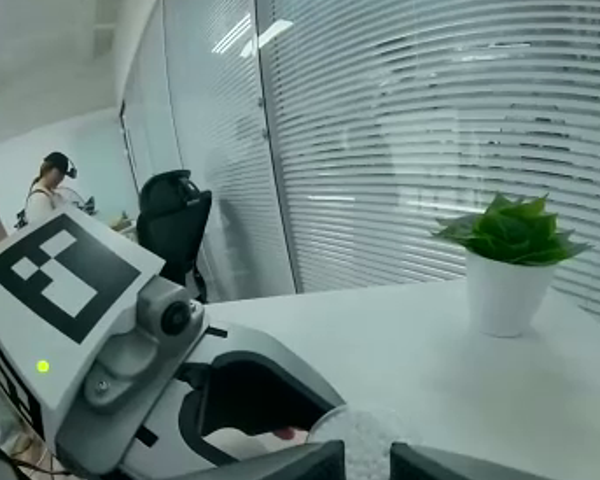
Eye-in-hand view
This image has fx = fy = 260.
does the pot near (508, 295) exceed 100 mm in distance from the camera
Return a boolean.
True
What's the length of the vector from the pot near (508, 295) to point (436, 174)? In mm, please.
~348 mm
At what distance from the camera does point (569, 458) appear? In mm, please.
82 mm or so.
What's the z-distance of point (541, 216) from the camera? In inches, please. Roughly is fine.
Point (541, 216) sits about 7 in away.
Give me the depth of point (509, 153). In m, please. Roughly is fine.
Around 0.37 m.
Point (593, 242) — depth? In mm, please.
271 mm from the camera.
